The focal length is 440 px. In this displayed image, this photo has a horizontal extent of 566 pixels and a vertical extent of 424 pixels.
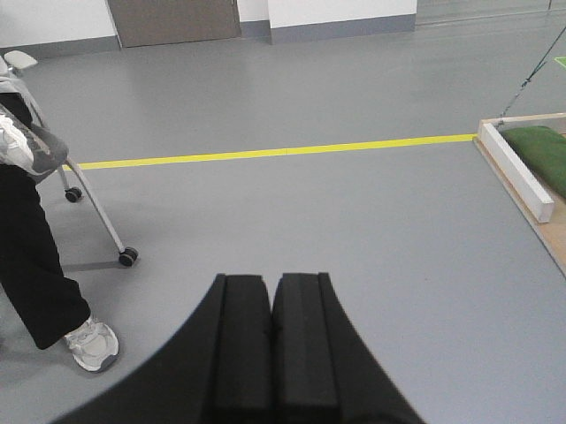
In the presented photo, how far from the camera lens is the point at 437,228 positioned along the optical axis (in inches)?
54.82

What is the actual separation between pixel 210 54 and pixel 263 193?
5.610 feet

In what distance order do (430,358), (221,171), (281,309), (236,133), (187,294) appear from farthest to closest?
(236,133) → (221,171) → (187,294) → (430,358) → (281,309)

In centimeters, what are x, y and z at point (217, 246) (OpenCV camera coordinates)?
(-18.0, 18.1, 144.4)

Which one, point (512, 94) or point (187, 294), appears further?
point (512, 94)

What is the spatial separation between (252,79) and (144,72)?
78.4cm

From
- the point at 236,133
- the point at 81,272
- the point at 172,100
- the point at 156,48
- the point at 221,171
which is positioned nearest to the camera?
the point at 81,272

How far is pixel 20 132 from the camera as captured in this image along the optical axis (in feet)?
2.81

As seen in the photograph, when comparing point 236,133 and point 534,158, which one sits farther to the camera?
point 236,133

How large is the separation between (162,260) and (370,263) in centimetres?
66.0

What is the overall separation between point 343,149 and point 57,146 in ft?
3.57

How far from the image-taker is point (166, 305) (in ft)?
4.17

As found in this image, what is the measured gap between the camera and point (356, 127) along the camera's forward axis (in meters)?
1.97

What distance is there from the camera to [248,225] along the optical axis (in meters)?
1.51

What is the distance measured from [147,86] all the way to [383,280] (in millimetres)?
2015

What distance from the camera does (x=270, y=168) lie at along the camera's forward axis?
178.6 centimetres

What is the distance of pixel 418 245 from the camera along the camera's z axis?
1343 millimetres

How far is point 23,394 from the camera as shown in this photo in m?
1.09

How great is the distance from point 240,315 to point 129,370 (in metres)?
1.15

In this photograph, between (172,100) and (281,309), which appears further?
(172,100)

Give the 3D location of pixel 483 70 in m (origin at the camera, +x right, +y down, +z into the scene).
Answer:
(1.099, -0.637, 2.311)

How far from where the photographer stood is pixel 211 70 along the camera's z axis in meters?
2.78

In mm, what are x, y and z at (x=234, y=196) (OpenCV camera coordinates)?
(-143, 17, 1659)
